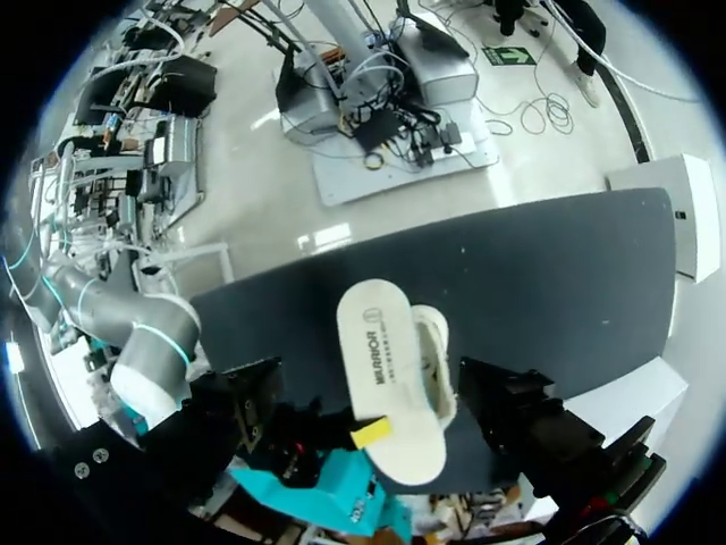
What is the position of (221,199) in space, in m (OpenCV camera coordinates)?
(-1.004, -0.543, 1.286)

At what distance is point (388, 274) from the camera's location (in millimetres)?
344

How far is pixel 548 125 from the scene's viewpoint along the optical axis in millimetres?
733

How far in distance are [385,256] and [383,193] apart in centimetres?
77.5

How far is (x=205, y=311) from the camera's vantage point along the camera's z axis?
1.605ft

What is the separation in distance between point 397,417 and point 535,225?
29.8cm

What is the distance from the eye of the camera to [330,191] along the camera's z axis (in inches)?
39.46

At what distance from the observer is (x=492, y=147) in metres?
0.781

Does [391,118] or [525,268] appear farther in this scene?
[391,118]

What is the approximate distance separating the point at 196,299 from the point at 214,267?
3.463 feet

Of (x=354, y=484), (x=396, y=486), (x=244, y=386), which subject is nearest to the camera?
(x=244, y=386)

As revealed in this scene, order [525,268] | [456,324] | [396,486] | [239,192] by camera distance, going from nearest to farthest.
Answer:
[525,268], [456,324], [396,486], [239,192]

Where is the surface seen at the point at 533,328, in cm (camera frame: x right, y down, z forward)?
(24.4, 7.2, 30.2)

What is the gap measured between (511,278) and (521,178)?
849mm

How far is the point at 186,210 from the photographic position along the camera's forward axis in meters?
1.327

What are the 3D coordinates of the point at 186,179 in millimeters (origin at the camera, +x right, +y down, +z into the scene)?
(-1399, -759, 1262)

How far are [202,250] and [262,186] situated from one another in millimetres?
531

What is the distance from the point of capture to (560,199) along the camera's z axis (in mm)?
250

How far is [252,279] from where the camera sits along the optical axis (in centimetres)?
41.8

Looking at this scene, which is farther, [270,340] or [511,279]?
[270,340]

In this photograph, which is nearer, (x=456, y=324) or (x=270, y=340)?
(x=456, y=324)

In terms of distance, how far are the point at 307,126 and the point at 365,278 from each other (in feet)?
2.559

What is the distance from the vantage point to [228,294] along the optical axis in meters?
0.447
